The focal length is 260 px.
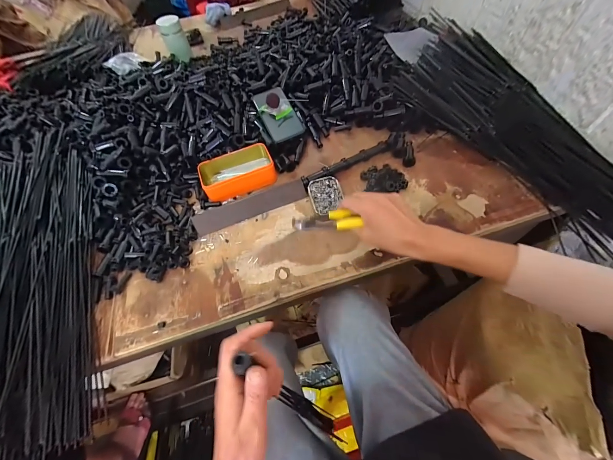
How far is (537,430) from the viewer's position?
495 mm

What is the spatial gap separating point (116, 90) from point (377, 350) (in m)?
0.793

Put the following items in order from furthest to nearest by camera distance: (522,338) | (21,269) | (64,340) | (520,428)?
(520,428)
(522,338)
(21,269)
(64,340)

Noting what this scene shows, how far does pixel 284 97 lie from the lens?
23.94 inches

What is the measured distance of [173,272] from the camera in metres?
0.462

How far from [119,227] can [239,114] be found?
0.346 metres

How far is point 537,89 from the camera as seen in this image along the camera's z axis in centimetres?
54.7

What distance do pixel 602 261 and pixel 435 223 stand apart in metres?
0.239

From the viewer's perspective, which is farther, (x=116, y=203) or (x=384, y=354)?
(x=116, y=203)

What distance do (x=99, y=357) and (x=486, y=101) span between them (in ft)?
2.669

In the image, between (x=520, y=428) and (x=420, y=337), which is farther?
(x=420, y=337)

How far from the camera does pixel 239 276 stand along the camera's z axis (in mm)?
451

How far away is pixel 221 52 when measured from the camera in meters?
0.809

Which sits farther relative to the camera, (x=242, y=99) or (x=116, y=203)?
(x=242, y=99)

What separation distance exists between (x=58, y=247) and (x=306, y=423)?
525 mm

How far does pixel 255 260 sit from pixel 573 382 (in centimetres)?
53.5

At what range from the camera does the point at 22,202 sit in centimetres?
50.1

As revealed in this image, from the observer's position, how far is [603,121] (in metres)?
0.462

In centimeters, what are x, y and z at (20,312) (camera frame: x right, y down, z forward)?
(-44.0, 12.7, 40.8)

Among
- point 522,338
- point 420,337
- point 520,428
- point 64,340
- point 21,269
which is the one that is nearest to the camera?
point 64,340

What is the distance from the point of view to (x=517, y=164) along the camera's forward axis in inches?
19.01

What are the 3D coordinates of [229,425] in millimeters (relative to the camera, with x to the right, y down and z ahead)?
(-69, 175, 237)

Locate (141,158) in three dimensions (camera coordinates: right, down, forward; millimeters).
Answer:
(-342, -150, 550)
